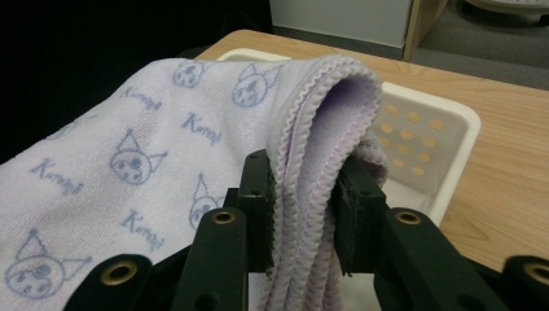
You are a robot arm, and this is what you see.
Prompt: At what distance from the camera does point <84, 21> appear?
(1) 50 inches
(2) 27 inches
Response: (2)

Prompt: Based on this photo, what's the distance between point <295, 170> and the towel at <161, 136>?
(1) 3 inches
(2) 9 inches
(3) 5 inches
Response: (1)

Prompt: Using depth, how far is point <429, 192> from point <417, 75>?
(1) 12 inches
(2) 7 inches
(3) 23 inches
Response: (2)

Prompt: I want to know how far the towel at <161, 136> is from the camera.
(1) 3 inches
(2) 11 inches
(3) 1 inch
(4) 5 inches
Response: (4)

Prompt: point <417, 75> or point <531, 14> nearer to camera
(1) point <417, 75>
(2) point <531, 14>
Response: (1)

